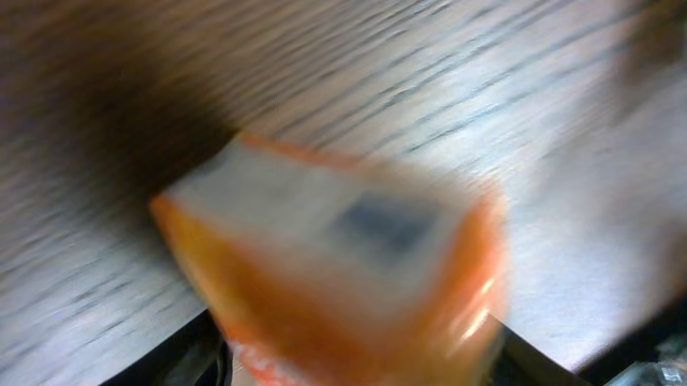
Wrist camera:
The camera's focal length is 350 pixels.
**Question:** Is the spot at (148, 122) out past 3 cm from the camera? Yes or no?
**Answer:** Yes.

**Question:** Is the spot at (603, 371) out past 20 cm from the camera? Yes or no?
**Answer:** Yes.

**Question:** Is the spot at (117, 124) out past 3 cm from the camera? Yes or no?
**Answer:** Yes.

